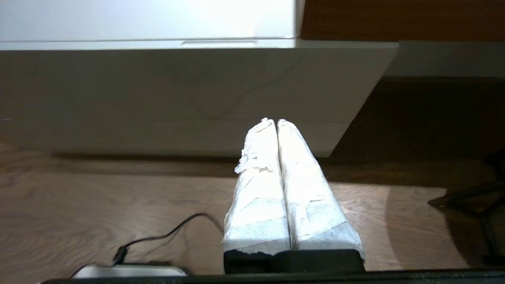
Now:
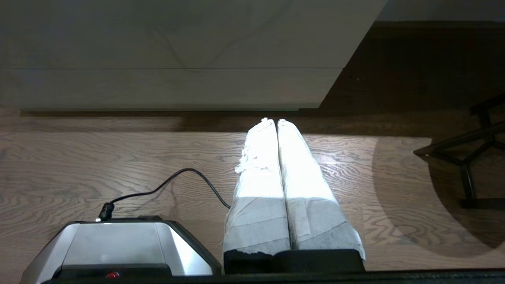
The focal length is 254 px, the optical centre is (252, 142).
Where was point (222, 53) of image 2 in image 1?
[239, 109]
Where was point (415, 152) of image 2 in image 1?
[429, 202]
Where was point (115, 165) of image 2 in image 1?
[132, 208]
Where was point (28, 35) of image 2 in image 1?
[73, 94]
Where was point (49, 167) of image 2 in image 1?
[69, 207]
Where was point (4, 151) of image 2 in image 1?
[31, 191]
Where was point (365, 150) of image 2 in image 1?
[377, 199]
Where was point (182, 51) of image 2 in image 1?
[203, 107]
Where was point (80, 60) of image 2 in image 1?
[113, 113]
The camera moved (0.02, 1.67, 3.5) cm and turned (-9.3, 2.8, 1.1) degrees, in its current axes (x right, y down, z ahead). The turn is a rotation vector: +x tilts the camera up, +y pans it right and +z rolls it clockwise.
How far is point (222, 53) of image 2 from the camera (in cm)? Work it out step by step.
Match in image 1: (239, 109)
Lens distortion: small
Without the rotation = (239, 109) rotated by (9.3, -2.8, -1.1) degrees = (225, 66)
Disparity in y = 66 − 53 = 13 px
Pixels from centre = 66 − 142 = -76 px
Depth = (focal length × move down − pixels from centre × move ahead) / disparity = (254 × 1.67 − (-76) × 3.5) / 13 = (424.18 − (-266)) / 13 = 690.18 / 13 = 53.1 cm
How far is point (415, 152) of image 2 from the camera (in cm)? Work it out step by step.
Match in image 1: (429, 202)
Lens distortion: small
Without the rotation = (429, 202) rotated by (9.3, -2.8, -1.1) degrees = (408, 155)
Disparity in x = 408 − 415 = -7 px, too small to triangulate
Estimated depth ≈ 85.1 cm
